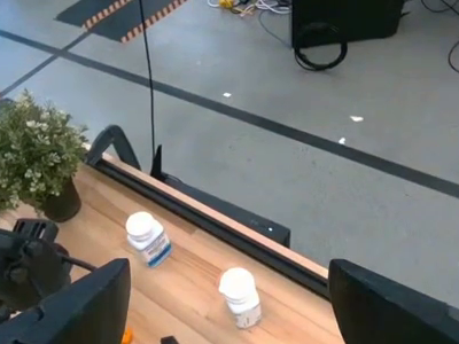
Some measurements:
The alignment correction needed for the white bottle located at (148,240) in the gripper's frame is 8 cm to the left and 17 cm down.
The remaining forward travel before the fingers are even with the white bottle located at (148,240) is 37 cm.
